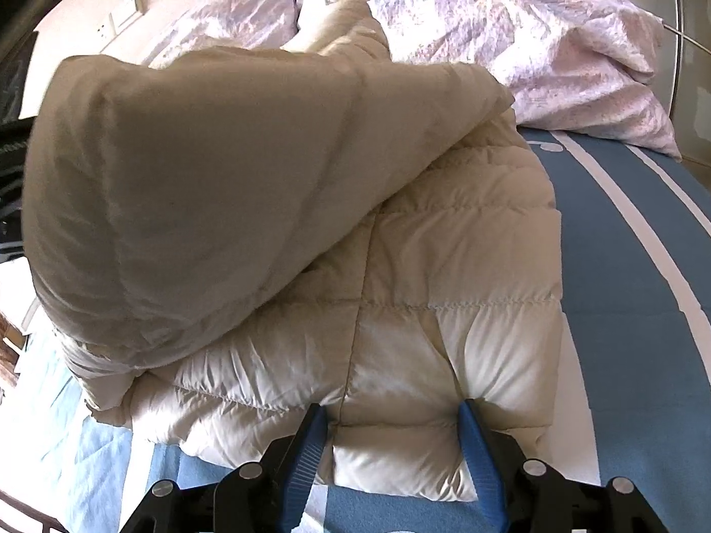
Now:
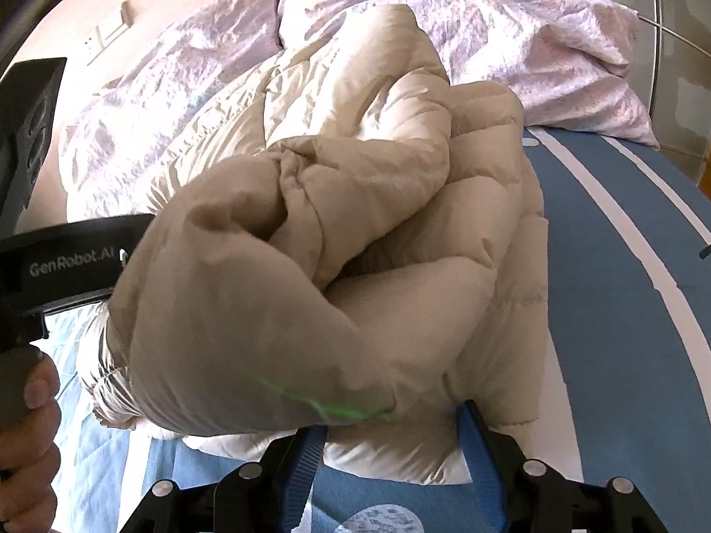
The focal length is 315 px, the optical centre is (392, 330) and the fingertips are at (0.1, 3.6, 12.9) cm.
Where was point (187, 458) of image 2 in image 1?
[192, 468]
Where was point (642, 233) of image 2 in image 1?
[667, 251]
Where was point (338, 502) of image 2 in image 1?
[352, 527]
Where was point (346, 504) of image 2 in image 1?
[360, 529]
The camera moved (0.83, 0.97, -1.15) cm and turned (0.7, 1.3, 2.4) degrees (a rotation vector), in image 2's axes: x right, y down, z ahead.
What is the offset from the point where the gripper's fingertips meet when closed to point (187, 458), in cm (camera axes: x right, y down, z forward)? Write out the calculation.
Match in image 1: (192, 468)
Lens distortion: too large to triangulate
Estimated depth ≈ 15.3 cm
Right of the camera ≈ -12.8 cm
Down from the camera ≈ 7.9 cm
From the fingertips = (right, down, depth) - fingertips = (-12.8, 7.9, 15.3) - (0.1, 3.6, 12.9) = (-12.9, 4.3, 2.4) cm
Between the fingers? no
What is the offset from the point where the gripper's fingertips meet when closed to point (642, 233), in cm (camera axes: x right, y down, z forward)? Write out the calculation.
Match in image 1: (667, 251)
Lens distortion: too large to triangulate
Estimated depth ≈ 20.8 cm
Right of the camera ≈ 22.6 cm
Down from the camera ≈ -8.7 cm
From the fingertips = (right, down, depth) - fingertips = (22.6, -8.7, 20.8) - (0.1, 3.6, 12.9) = (22.5, -12.3, 7.9) cm
Between the fingers? no
